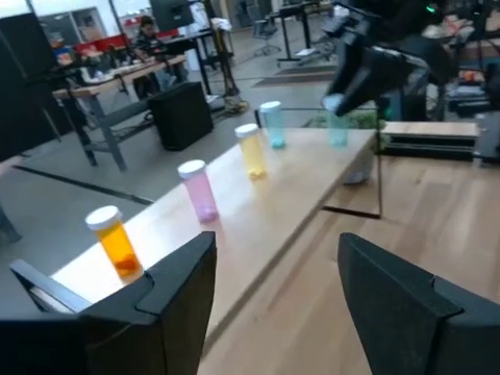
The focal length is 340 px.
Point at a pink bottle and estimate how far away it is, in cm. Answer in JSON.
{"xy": [192, 171], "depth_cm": 32.1}
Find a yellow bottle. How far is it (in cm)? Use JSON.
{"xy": [247, 133], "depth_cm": 39.5}
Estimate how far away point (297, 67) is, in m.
5.577
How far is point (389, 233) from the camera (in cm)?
49.4
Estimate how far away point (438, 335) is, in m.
0.060
